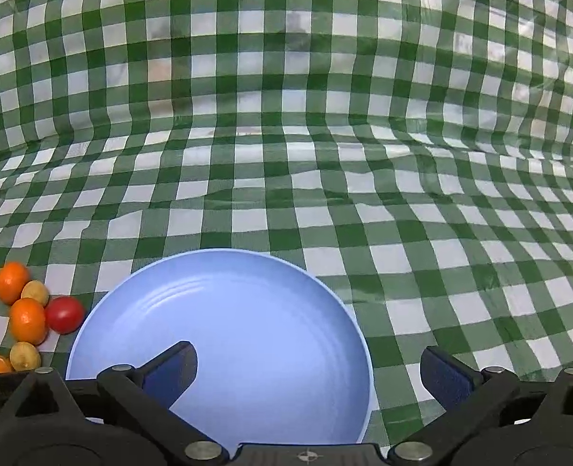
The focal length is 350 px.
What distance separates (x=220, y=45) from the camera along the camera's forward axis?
41.0 cm

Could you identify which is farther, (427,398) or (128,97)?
(128,97)

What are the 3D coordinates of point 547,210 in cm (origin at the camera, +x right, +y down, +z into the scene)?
(34.9, -3.8, 38.7)

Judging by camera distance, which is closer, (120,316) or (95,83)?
(120,316)

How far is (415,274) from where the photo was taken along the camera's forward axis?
11.48 inches

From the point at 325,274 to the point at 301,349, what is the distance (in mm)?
73

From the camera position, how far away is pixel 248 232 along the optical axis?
318mm

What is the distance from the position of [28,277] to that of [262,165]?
0.886ft

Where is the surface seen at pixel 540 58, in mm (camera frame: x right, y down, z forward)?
(407, -299, 424)

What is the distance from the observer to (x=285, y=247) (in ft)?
1.004

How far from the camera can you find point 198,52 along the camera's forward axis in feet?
1.347

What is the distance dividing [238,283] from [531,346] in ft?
0.820

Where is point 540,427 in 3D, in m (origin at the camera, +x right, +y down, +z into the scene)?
(0.051, 0.038, 0.050)

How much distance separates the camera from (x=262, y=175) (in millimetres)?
386

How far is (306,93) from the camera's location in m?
0.459

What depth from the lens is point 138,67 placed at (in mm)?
407

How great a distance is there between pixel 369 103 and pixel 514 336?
1.182 ft

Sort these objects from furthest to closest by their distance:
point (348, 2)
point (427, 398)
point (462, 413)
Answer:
1. point (348, 2)
2. point (427, 398)
3. point (462, 413)

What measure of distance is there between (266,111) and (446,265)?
30.9 centimetres

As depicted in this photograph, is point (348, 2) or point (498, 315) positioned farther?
point (348, 2)

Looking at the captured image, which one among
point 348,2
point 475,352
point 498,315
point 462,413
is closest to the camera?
point 462,413

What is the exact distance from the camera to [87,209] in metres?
0.334

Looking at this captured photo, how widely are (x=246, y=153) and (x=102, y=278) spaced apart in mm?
215
